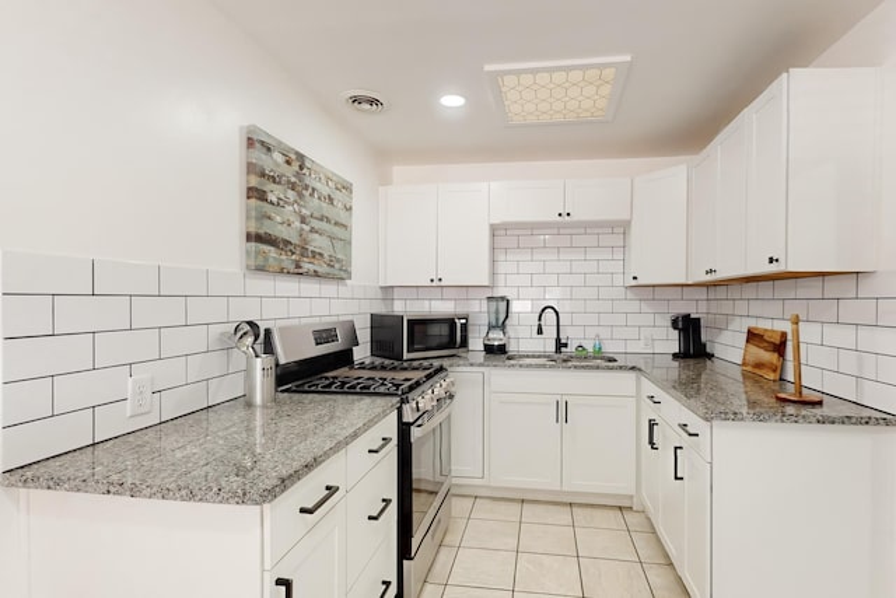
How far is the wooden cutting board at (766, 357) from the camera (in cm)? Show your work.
Edges: (769, 328), (761, 377)
Physical span: about 25.0 cm
Apparent span = sqrt((769 - 761)^2 + (377 - 328)^2) = 50 px
Focal length: about 500 px
Distance = focal length * physical span / apparent span = 500 * 25.0 / 50 = 250.0 cm
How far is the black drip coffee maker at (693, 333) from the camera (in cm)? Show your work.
Edges: (689, 313), (689, 358)
Physical span: about 30.4 cm
Apparent span = 358 - 313 = 45 px
Distance = focal length * physical span / apparent span = 500 * 30.4 / 45 = 337.8 cm
